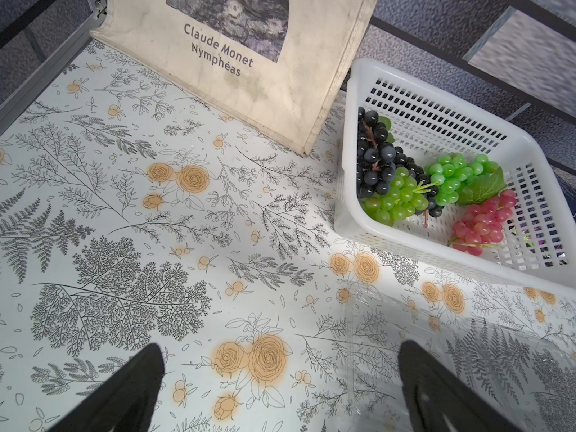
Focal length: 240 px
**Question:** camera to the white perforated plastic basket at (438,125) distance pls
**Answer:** about 15.8 inches

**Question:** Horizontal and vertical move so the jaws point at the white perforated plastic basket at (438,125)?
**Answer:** 10.5 inches to the right, 1.2 inches up

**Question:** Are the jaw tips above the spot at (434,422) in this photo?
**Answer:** yes

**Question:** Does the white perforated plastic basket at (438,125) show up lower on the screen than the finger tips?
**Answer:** no

